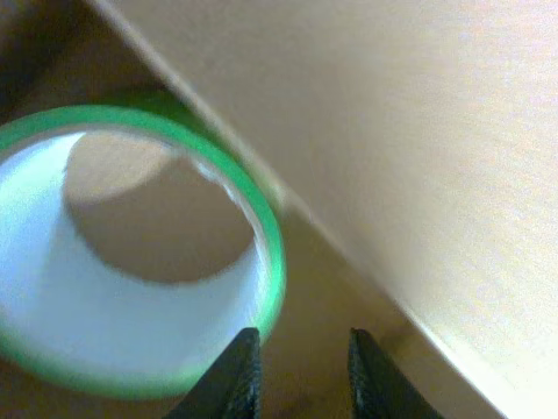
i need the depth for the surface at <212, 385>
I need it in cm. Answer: It's 6.6 centimeters away.
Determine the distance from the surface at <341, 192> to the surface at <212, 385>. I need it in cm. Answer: 11.2 centimeters or so.
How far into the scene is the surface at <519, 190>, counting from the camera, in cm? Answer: The camera is 16.6 centimeters from the surface at <519, 190>.
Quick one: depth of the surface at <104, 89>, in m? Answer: Somewhere near 0.144 meters.
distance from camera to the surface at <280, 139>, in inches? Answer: Its depth is about 6.1 inches.
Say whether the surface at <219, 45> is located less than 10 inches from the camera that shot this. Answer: Yes
